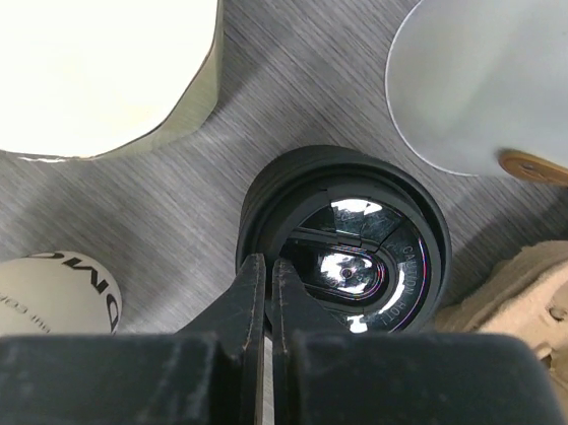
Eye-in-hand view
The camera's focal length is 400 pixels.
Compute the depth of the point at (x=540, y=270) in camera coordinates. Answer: 17.9 centimetres
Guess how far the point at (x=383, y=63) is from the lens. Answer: 21.7 centimetres
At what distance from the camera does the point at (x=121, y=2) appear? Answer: 9.8 centimetres
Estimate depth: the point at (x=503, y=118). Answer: 13.5 centimetres
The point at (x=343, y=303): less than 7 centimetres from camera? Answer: no
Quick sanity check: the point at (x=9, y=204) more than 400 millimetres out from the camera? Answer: no
